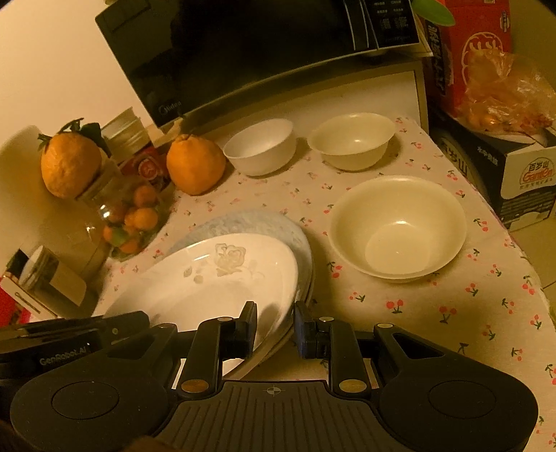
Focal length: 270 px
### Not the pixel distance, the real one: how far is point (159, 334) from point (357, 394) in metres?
Approximately 0.064 m.

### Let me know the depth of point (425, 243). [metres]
Estimated at 0.222 m.

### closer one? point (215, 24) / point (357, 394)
Looks like point (357, 394).

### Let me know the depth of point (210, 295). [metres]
About 0.198 m.

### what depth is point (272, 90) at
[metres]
I'd estimate 0.422 m.

